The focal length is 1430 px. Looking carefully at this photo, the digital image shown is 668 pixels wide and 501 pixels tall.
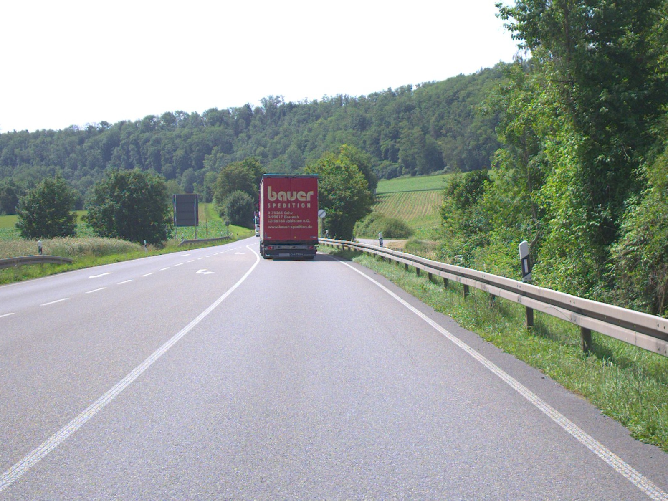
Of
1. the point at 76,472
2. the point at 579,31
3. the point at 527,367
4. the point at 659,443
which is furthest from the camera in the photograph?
the point at 579,31

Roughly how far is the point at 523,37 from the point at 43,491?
25.0 metres

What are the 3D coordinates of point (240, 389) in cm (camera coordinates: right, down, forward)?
(-88, 131, 1355)

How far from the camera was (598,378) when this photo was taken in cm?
1454

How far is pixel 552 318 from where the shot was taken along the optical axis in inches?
767

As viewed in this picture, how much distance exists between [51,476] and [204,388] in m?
4.88

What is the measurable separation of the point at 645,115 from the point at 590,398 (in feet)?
58.9

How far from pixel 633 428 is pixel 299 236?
2138 inches

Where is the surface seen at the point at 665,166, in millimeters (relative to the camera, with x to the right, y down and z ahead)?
(6274, -1572, 27041)

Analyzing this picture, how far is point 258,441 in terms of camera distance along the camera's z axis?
10177mm

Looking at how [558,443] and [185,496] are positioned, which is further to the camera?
[558,443]

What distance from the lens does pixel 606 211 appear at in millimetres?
30584

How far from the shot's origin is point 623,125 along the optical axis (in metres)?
31.0

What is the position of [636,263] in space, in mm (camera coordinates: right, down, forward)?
(5870, 245, 27807)

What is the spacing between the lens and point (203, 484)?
8.50 meters

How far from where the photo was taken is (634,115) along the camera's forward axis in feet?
97.8

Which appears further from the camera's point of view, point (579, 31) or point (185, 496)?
point (579, 31)

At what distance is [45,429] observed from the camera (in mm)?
10739

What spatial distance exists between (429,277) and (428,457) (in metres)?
29.4

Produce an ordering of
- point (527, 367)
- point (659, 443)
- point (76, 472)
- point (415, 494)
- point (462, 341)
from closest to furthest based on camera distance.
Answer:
point (415, 494) → point (76, 472) → point (659, 443) → point (527, 367) → point (462, 341)

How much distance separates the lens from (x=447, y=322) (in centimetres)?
2315

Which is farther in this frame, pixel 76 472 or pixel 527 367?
pixel 527 367

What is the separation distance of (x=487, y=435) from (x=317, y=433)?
1.26m
